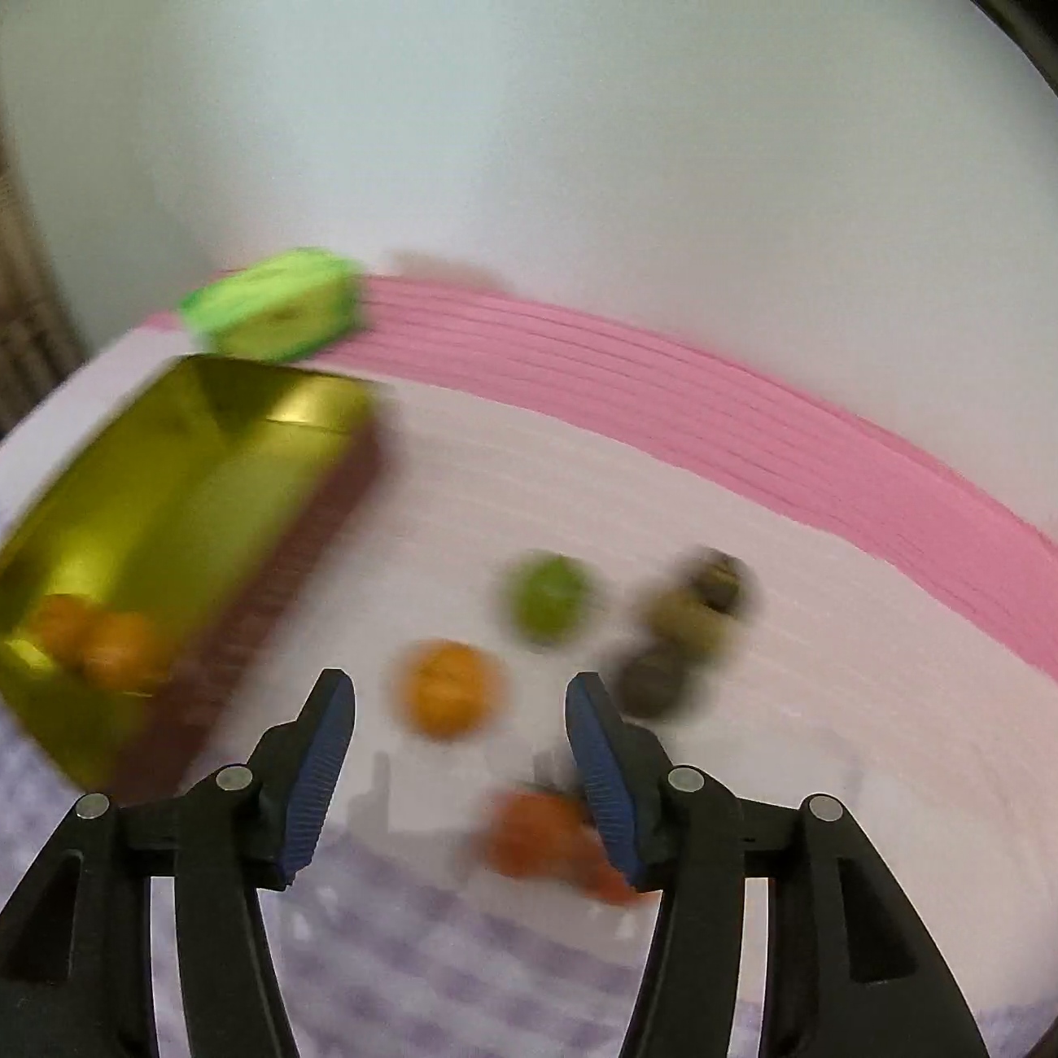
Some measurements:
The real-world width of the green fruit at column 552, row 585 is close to 3.2 centimetres.
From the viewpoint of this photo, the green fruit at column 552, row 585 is 19.5 centimetres away.
